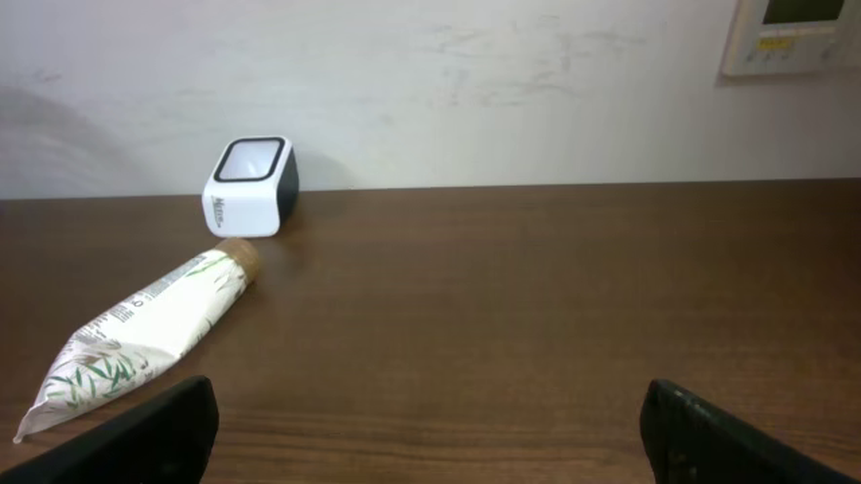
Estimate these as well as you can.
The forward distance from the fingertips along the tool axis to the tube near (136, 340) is one hundred eighty-nine millimetres.
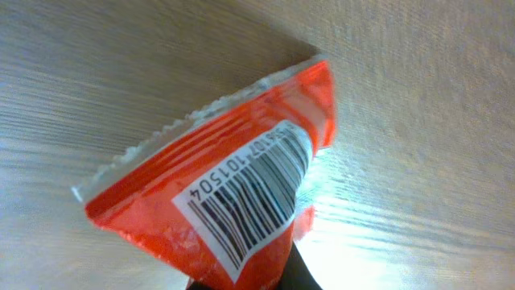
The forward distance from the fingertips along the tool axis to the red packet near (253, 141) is seventeen millimetres.
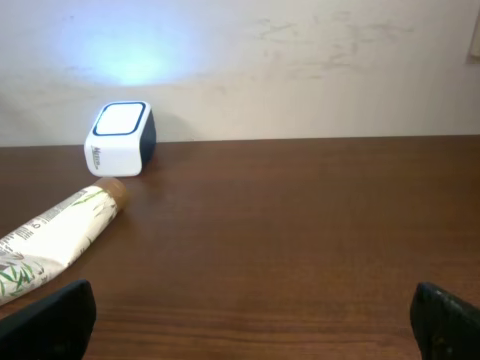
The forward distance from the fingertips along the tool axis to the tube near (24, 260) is one hundred seventy-six millimetres.
